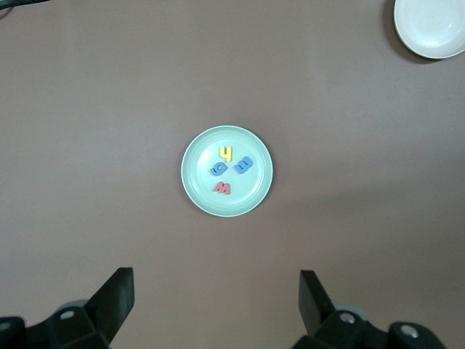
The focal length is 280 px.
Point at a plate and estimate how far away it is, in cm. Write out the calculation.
Position in the image: (227, 167)
Edge pixels: (181, 170), (272, 170)
Size in pixels = 272 - 181 = 91 px
Real size ~ 20.0 cm
Distance from the camera = focal length * real size / size in pixels = 280 * 20.0 / 91 = 61.5 cm
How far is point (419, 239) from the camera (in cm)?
66.4
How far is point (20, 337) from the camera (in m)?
0.097
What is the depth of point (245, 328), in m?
0.675
